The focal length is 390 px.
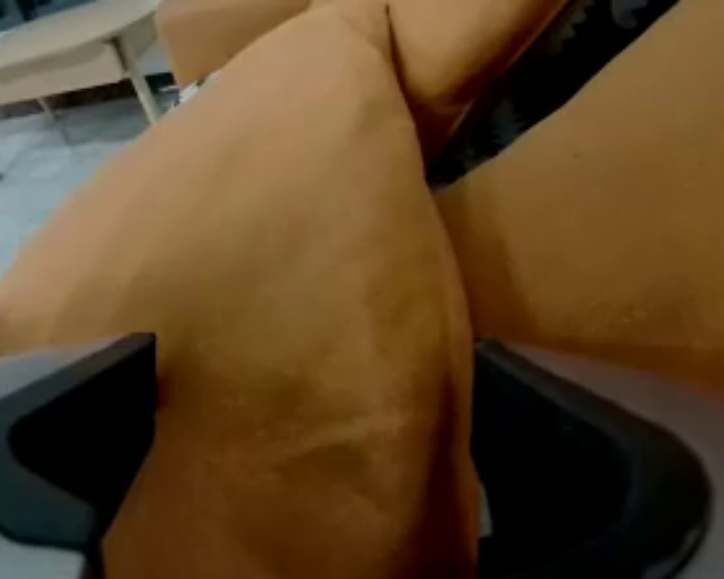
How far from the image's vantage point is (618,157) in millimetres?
121

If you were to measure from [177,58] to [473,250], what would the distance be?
634 mm

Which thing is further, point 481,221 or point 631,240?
point 481,221

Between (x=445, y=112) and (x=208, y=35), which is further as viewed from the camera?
(x=208, y=35)

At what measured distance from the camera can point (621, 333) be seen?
108mm

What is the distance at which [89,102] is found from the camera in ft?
4.354

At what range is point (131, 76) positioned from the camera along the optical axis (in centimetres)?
79.3

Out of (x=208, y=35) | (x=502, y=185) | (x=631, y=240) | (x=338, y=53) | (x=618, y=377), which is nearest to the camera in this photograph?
(x=618, y=377)

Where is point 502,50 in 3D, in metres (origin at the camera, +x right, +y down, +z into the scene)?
(0.098, -0.148, 0.219)

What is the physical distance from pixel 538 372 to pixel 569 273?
5.9cm

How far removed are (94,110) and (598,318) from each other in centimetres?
181.3

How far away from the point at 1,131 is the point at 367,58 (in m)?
2.152

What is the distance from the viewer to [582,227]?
12.5 cm

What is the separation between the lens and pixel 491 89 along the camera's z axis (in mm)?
250

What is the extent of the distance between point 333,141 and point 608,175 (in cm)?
10.4

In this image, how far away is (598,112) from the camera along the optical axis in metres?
0.134

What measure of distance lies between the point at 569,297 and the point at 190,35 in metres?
0.648

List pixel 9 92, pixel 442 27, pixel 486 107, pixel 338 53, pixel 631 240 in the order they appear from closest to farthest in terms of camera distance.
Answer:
pixel 631 240 < pixel 338 53 < pixel 442 27 < pixel 486 107 < pixel 9 92

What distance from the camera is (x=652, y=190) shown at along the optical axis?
108 mm

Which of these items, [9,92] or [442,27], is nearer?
[442,27]

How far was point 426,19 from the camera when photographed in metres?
0.235

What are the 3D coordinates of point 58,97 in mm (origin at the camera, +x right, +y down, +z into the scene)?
(-1340, -749, 1260)

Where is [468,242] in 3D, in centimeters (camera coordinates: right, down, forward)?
(4.5, -1.8, 16.5)
